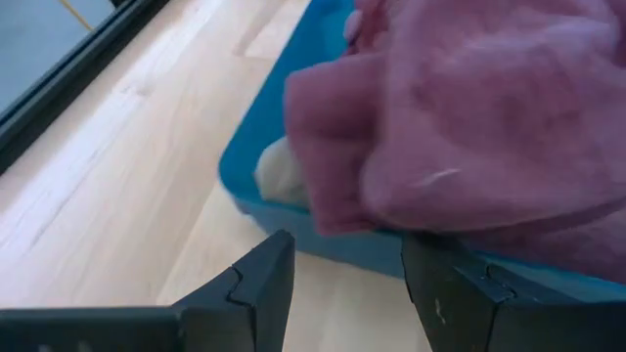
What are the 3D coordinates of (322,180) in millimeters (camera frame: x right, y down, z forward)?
(2, 0, 110)

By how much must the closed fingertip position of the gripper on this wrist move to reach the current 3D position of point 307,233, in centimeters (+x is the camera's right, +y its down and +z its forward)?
(-1.4, 0.6, 3.7)

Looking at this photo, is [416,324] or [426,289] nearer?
[426,289]

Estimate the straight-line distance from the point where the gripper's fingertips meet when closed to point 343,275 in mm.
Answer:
73

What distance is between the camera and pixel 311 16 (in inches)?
7.96

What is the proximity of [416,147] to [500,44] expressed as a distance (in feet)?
0.13

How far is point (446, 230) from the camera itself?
90 millimetres

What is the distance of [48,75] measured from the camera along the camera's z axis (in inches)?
10.12

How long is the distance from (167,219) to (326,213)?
0.13m

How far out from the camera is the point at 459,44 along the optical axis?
0.10 m

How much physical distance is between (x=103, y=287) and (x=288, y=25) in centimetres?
26.7

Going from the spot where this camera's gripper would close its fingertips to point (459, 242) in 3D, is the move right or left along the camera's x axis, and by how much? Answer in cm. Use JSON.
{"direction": "right", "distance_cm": 2.9}

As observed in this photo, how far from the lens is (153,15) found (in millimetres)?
332

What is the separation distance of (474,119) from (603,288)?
0.07 m

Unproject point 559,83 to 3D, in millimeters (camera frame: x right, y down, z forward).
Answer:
(66, -26, 85)

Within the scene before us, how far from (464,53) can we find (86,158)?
0.25m

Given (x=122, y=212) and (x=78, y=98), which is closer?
(x=122, y=212)

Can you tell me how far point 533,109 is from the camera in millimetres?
85

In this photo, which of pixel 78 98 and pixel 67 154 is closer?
pixel 67 154

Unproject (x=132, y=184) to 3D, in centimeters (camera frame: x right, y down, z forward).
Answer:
(-12.5, 0.3, 21.5)

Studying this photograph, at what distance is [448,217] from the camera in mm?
84

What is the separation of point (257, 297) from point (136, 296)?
5.83 inches

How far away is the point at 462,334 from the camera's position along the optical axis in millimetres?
69

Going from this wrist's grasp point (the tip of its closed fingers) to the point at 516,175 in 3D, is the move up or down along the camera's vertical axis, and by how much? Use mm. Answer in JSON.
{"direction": "up", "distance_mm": 20}

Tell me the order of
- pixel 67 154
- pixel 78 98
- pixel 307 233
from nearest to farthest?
1. pixel 307 233
2. pixel 67 154
3. pixel 78 98

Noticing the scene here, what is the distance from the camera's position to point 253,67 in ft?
0.91

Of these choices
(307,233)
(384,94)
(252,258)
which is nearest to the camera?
(252,258)
